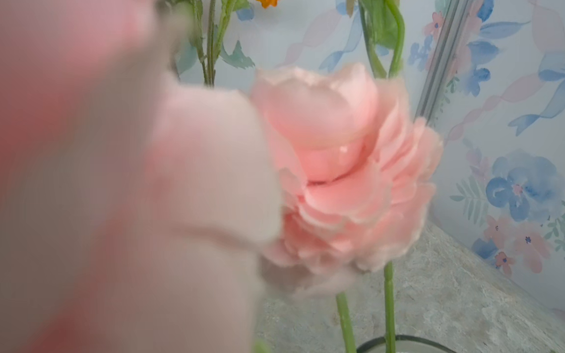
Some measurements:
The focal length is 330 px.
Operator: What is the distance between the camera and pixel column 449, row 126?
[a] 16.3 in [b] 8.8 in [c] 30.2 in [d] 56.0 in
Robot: c
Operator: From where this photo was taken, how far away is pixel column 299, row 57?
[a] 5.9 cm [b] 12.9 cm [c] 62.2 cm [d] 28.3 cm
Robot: c
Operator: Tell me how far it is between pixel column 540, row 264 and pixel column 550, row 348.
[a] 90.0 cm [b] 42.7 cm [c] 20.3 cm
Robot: c
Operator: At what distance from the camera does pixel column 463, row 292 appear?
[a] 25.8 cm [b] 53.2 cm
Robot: b
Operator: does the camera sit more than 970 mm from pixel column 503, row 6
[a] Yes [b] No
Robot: b
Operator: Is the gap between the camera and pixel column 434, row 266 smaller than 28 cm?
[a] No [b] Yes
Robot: a
